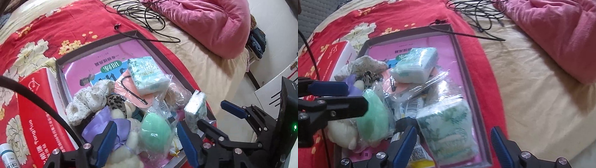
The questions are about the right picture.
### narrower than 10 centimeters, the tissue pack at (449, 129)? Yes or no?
yes

